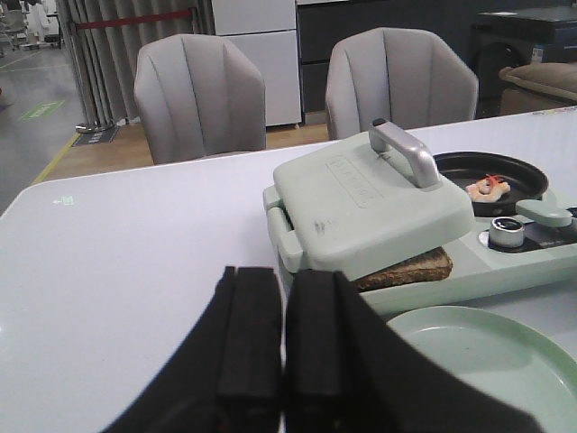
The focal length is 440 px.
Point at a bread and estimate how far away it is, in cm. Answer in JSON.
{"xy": [431, 265], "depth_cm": 42.1}
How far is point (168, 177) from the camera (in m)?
0.861
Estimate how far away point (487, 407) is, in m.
0.063
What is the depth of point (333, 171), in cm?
54.1
